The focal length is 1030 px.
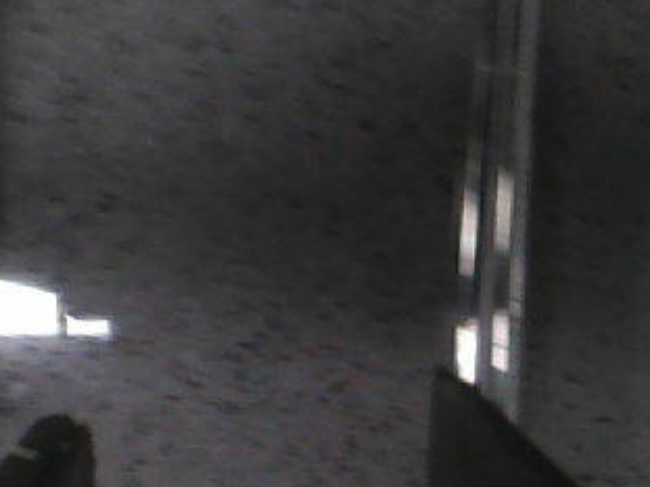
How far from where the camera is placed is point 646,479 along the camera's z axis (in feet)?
0.766

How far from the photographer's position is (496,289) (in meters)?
0.221

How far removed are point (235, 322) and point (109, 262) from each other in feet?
0.094

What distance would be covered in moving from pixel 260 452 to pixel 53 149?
7.7cm

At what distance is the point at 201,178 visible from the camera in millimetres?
207

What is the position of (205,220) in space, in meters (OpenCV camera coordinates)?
(-0.024, -0.005, 0.208)

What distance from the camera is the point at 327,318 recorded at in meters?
0.216

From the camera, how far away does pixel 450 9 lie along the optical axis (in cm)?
21.0

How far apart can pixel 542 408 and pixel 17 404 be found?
111 mm

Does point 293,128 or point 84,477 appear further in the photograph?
point 293,128

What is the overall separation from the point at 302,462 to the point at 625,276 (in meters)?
0.079

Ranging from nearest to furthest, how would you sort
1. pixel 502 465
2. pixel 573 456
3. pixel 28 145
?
pixel 502 465, pixel 28 145, pixel 573 456

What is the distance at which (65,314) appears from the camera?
0.679 ft

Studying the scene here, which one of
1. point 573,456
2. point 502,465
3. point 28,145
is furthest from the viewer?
point 573,456

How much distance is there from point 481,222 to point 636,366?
4.7 centimetres

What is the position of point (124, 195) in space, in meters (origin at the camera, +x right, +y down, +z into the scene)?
(-0.040, -0.010, 0.205)

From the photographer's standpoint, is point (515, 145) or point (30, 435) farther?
point (515, 145)

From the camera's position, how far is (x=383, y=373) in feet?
0.721

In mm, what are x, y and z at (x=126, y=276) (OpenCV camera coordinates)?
(-40, 7, 208)

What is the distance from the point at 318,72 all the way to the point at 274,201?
0.091 ft

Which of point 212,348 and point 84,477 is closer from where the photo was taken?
point 84,477

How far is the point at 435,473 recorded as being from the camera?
0.117m

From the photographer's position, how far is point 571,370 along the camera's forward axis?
226 mm
